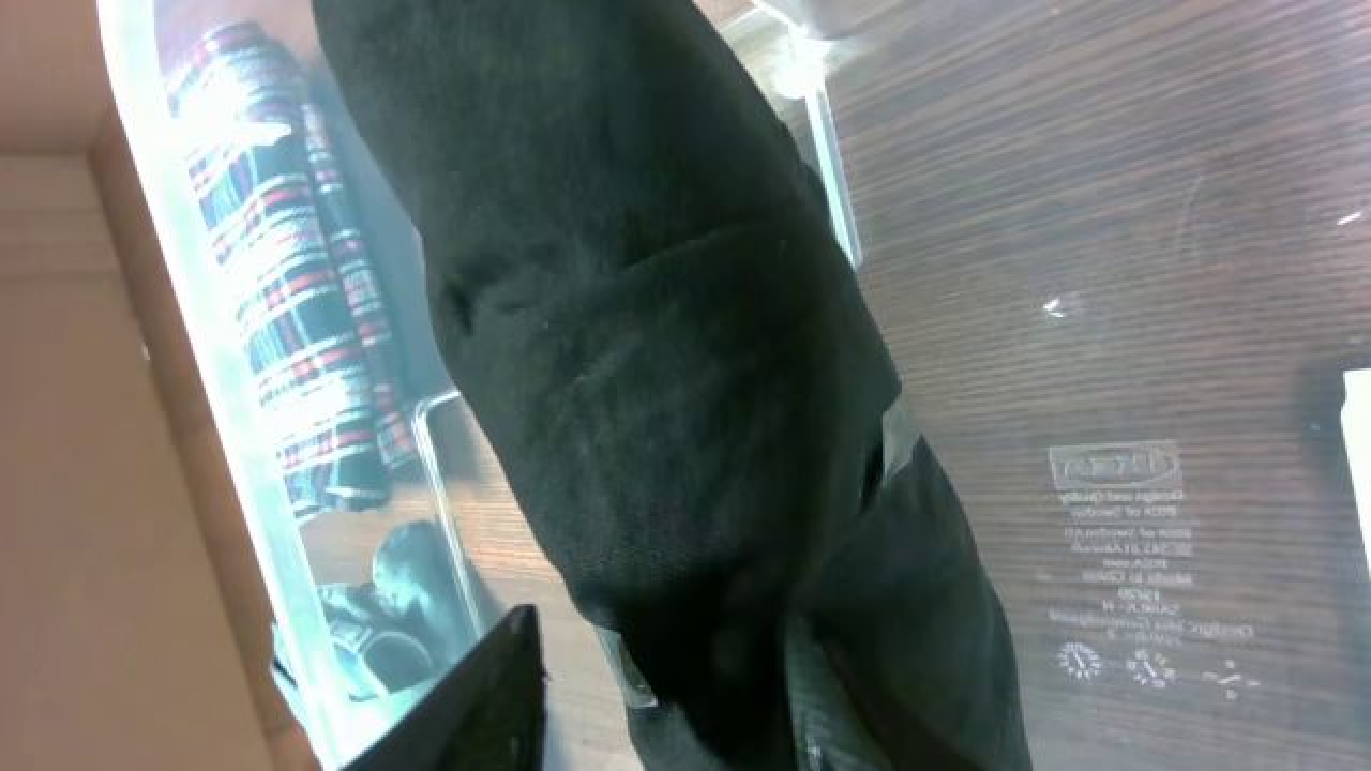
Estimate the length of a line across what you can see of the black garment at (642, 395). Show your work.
Real size ≈ 6.0 cm
Opposite edges: (499, 458), (863, 300)
Size in pixels = √((863 − 499)² + (458 − 300)²) = 397 px
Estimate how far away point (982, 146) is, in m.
0.16
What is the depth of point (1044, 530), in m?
0.17
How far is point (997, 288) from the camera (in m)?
0.17
